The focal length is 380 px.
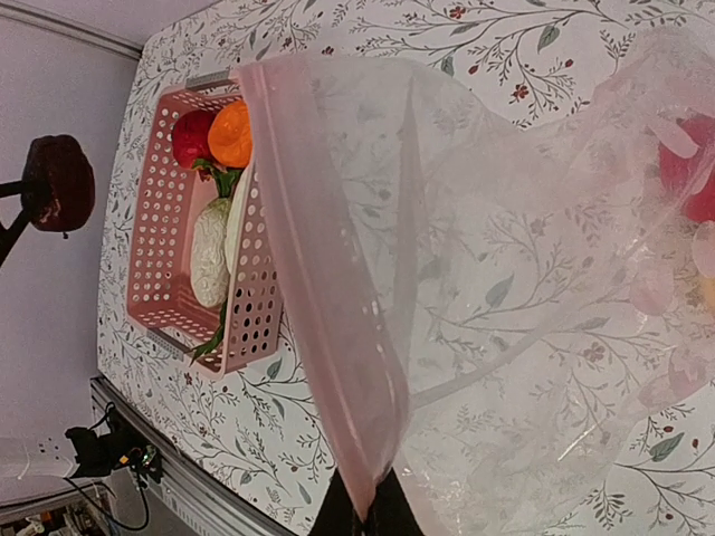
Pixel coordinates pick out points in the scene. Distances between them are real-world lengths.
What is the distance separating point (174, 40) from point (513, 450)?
761 mm

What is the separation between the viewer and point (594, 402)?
0.242 metres

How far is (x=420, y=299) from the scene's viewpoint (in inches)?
11.81

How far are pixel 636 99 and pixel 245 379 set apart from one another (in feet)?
1.582

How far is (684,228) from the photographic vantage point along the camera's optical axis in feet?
0.674

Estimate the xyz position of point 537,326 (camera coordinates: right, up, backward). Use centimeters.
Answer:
(13.7, -4.7, -26.9)

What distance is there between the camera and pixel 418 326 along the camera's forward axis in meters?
0.297

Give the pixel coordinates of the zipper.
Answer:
(295, 223)

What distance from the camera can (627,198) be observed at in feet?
0.765

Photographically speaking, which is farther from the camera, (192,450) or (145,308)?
(192,450)

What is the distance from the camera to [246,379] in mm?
421

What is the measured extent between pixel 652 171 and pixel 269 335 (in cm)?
37.8

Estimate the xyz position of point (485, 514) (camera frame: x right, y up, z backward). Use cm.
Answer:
(10.9, -21.6, -27.1)

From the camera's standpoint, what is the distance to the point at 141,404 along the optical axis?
22.16 inches

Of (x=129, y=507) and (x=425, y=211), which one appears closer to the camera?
(x=425, y=211)

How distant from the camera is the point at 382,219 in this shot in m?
0.322

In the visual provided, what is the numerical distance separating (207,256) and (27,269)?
50.4cm

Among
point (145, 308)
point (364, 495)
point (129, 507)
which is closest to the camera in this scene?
point (364, 495)
